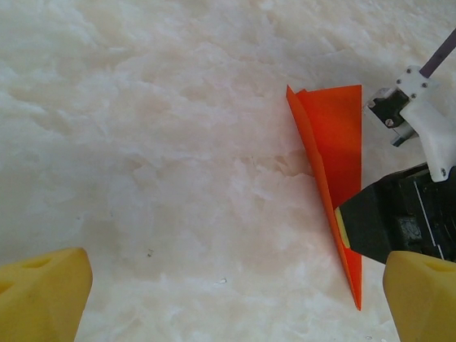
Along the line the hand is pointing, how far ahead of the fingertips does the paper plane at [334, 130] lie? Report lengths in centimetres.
22
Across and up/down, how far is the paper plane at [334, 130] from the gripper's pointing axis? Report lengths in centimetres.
9 to the right, 5 down
